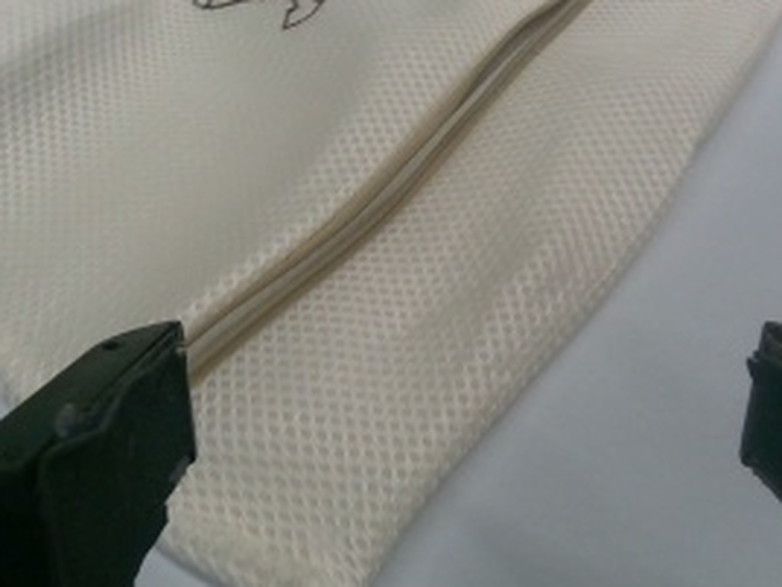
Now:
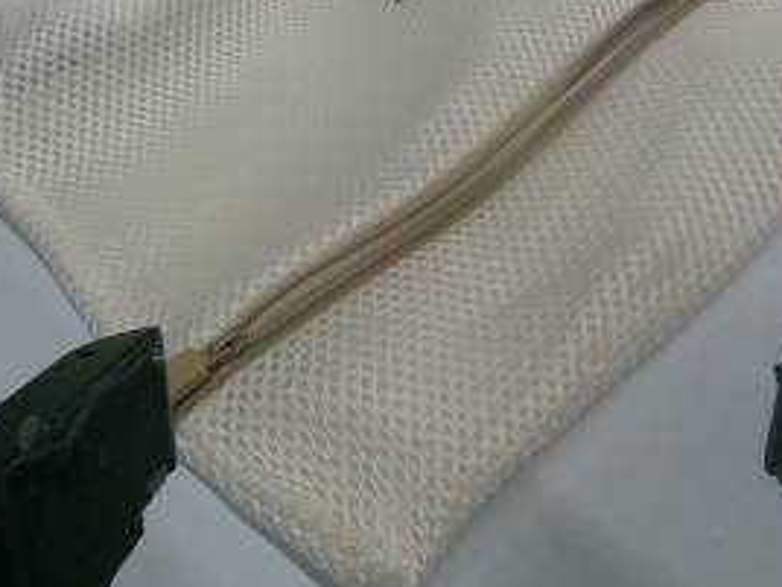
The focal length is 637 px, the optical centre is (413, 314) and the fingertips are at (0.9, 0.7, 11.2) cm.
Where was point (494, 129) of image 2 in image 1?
[390, 155]
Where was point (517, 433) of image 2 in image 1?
[436, 449]
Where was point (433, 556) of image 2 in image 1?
[368, 576]
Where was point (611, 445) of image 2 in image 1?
[523, 451]
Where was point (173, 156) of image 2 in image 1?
[67, 200]
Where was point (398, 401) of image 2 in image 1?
[320, 432]
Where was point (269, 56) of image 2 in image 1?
[159, 89]
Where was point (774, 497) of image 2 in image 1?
[694, 492]
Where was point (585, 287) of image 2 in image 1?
[486, 303]
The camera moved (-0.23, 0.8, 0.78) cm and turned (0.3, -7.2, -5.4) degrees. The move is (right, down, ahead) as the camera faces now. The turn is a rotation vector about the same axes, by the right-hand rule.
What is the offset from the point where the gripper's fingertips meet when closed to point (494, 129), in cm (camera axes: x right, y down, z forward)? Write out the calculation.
Match in image 1: (390, 155)
Lens distortion: small
Corrected for the turn = (390, 155) rotated by (-0.3, 7.2, 5.4) degrees = (485, 160)
Shift in y = 160 - 129 = 31 px
Pixels from centre = 160 - 314 = -154 px
Depth = (focal length * move down - pixels from centre * move ahead) / shift = (637 * 0.8 - (-154) * 0.78) / 31 = (509.6 - (-120.12)) / 31 = 629.72 / 31 = 20.3 cm
Right of the camera = (x - centre x) * depth / focal length = (494 - 413) * 20.3 / 637 = 2.6 cm
Down from the camera = (y - centre y) * depth / focal length = (129 - 314) * 20.3 / 637 = -5.9 cm
From the fingertips = (right, down, depth) - fingertips = (2.6, -5.9, 20.3) - (0.9, 0.7, 11.2) = (1.7, -6.6, 9.1) cm
Is that point where the fingertips would close? no
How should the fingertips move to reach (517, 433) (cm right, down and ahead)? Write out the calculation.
Match in image 1: (436, 449)
Lens distortion: small
Corrected for the turn = (436, 449) rotated by (-0.3, 7.2, 5.4) degrees = (504, 459)
Shift in y = 459 - 433 = 26 px
Pixels from centre = 459 - 314 = 145 px
Depth = (focal length * move down - pixels from centre * move ahead) / shift = (637 * 0.8 - 145 * 0.78) / 26 = (509.6 - 113.1) / 26 = 396.5 / 26 = 15.2 cm
Right of the camera = (x - centre x) * depth / focal length = (517 - 413) * 15.2 / 637 = 2.5 cm
Down from the camera = (y - centre y) * depth / focal length = (433 - 314) * 15.2 / 637 = 2.8 cm
From the fingertips = (right, down, depth) - fingertips = (2.5, 2.8, 15.2) - (0.9, 0.7, 11.2) = (1.6, 2.1, 4.0) cm
Is that point where the fingertips would close? no
